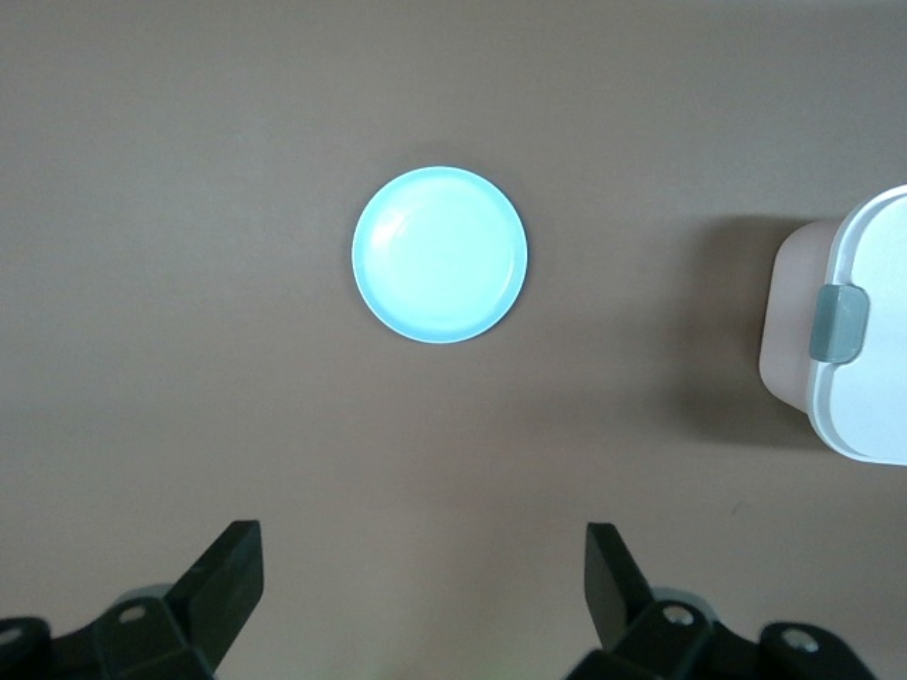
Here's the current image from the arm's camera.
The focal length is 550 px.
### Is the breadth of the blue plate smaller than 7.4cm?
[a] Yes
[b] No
b

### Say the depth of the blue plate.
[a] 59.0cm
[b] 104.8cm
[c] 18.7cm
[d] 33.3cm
a

